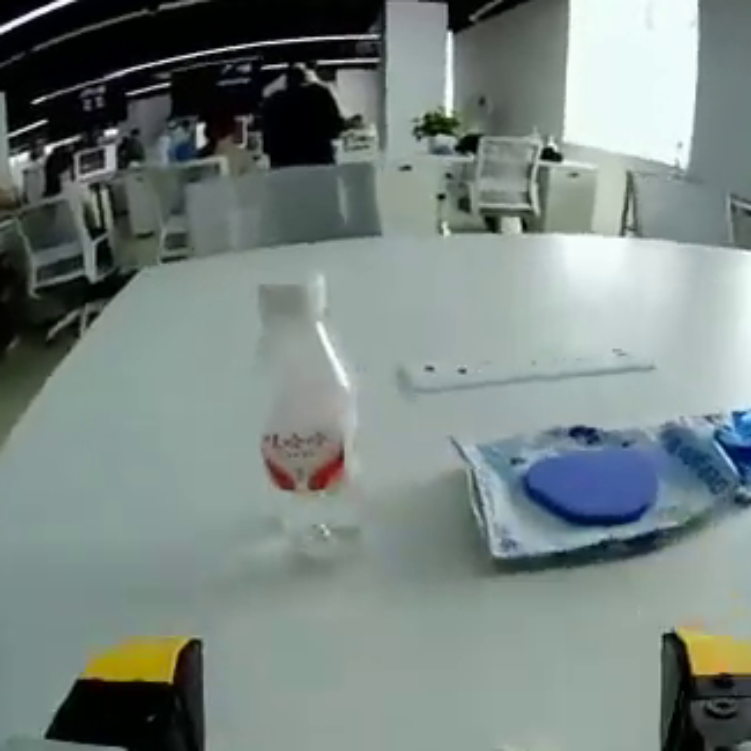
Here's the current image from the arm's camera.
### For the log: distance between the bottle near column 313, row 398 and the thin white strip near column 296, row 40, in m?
6.175 m

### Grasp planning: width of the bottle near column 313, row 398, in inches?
1.7 in

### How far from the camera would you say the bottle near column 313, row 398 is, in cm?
23.1 cm

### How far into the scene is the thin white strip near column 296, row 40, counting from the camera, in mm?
4203 mm

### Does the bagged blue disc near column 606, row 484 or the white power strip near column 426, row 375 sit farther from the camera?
the white power strip

